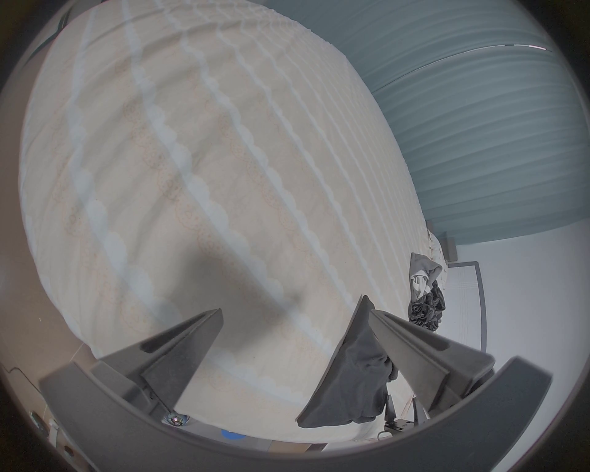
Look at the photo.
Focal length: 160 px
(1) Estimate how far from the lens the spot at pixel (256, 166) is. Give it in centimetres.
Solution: Approx. 15.7cm.
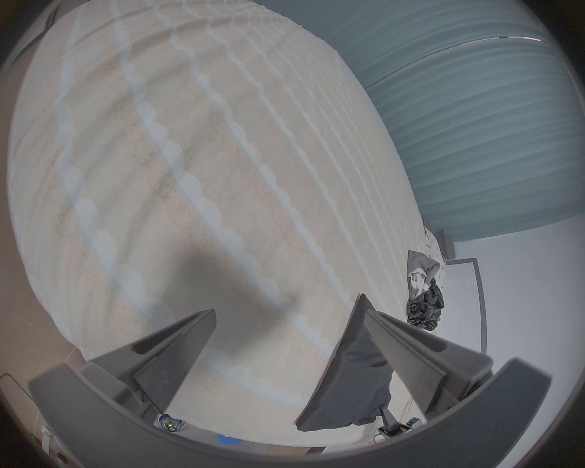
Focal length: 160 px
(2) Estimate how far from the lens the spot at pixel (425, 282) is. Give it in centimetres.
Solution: Approx. 48.1cm.
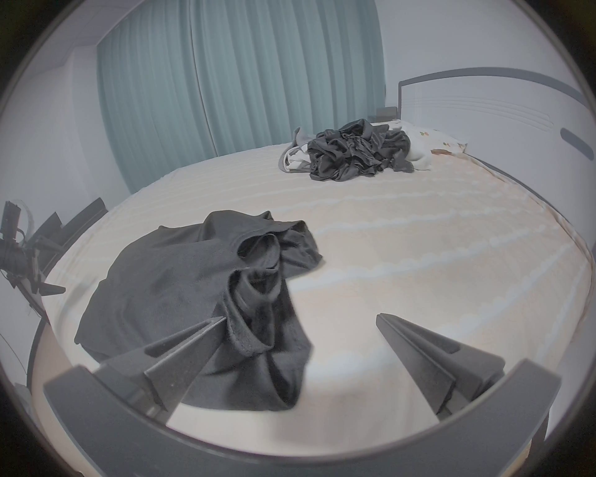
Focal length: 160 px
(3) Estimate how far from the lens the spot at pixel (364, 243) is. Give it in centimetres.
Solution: Approx. 17.9cm.
